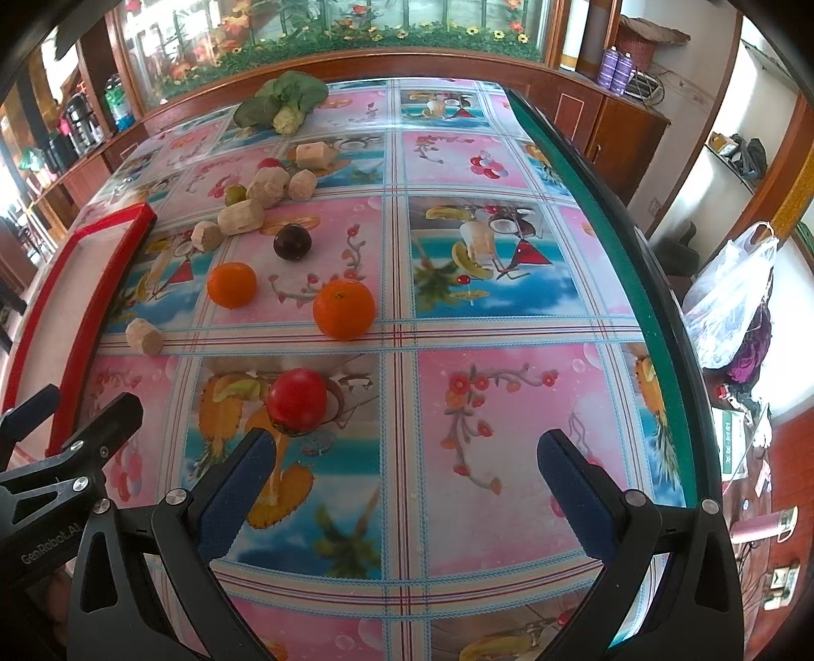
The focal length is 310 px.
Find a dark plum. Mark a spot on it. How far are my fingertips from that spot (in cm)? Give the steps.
Where the fingertips would meet: at (407, 425), depth ≈ 12.9 cm
Dark plum: at (291, 243), depth ≈ 20.3 cm
Ahead = object depth - fingertip depth = 20.3 - 12.9 = 7.4 cm
Right of the fingertips ≈ -8.0 cm
Down from the fingertips ≈ -10.4 cm
Straight-line distance = sqrt(ahead^2 + right^2 + down^2) = sqrt(7.4^2 + (-8.0)^2 + (-10.4)^2) = 15.1 cm
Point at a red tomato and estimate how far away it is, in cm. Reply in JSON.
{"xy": [298, 402], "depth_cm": 14.2}
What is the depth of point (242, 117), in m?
0.32
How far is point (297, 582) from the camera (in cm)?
11.4
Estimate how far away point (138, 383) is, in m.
0.17
